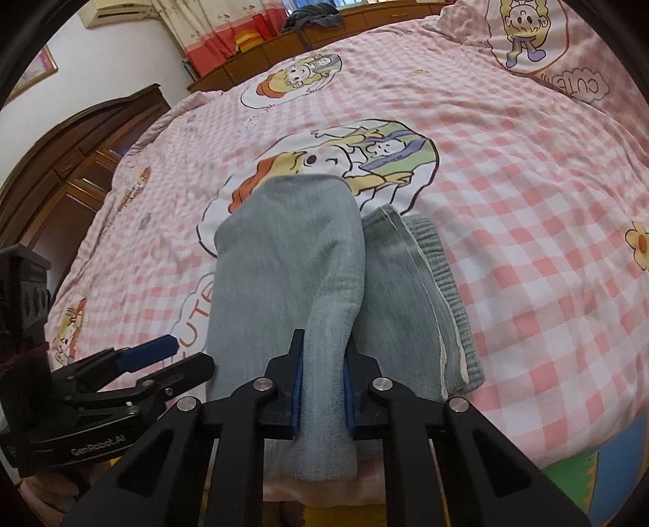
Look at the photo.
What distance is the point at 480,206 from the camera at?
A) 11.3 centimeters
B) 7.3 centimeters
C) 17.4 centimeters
C
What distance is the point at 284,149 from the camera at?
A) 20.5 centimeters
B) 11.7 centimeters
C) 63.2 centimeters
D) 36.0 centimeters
D
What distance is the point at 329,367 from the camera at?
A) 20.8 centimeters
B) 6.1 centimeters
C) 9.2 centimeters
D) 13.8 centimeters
C
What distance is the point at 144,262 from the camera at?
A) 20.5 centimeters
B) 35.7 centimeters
B
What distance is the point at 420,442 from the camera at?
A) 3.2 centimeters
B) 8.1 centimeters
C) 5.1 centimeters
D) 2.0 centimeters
C
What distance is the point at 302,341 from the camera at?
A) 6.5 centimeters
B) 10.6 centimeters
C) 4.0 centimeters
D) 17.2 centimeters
B
